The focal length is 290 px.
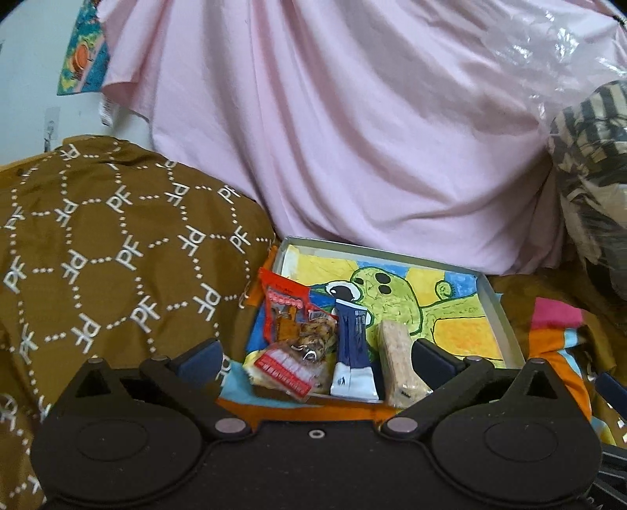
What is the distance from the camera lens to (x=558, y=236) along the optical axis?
45.9 centimetres

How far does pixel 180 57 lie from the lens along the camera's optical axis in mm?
338

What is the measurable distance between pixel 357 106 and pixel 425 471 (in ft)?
1.542

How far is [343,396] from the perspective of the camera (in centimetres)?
24.9

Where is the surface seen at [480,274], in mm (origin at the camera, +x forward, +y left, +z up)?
(463, -292, -7)

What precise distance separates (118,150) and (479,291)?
61.2cm

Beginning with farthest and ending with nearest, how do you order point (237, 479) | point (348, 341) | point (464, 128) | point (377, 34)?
point (464, 128) > point (377, 34) > point (348, 341) > point (237, 479)

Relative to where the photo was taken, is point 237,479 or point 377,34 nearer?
point 237,479

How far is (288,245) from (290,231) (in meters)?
0.028

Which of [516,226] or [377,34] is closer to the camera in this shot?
[377,34]

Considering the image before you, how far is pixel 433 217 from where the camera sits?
476mm

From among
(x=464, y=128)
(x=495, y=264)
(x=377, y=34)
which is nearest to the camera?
(x=377, y=34)

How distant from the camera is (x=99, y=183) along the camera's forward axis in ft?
0.889

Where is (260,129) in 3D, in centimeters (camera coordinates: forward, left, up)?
(39.0, 8.3, 20.6)

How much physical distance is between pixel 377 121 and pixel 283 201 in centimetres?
20.1

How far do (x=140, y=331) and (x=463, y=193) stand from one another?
20.00 inches

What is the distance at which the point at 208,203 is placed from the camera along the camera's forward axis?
1.124ft

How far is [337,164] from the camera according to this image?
440mm

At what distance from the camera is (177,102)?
0.370 metres

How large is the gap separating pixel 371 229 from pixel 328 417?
29.8cm

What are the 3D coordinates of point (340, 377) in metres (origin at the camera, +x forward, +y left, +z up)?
(0.264, -0.023, -0.102)

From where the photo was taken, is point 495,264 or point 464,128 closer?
point 464,128

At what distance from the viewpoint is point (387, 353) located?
0.966 feet
